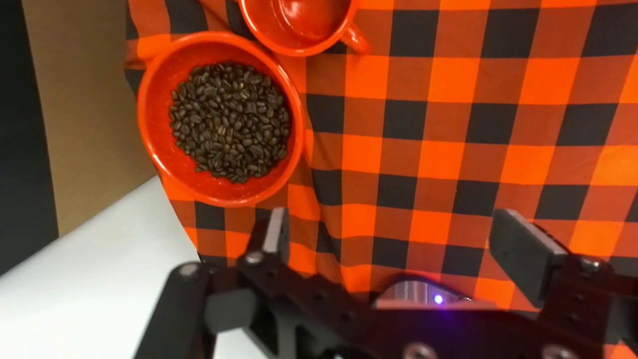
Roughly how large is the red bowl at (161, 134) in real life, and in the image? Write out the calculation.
Actual size ≈ 16.9 cm
Opposite edges: (149, 63), (291, 173)
Size in pixels = sqrt((291 - 149)^2 + (173 - 63)^2) = 180 px
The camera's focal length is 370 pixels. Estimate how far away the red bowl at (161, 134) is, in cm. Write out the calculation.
Distance = focal length * actual size / size in pixels = 370 * 16.9 / 180 = 34.7 cm
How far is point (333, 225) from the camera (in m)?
0.415
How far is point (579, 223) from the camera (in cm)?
37.2
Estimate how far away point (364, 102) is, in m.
0.371
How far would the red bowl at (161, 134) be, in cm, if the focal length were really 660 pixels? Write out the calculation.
Distance = focal length * actual size / size in pixels = 660 * 16.9 / 180 = 62.0 cm
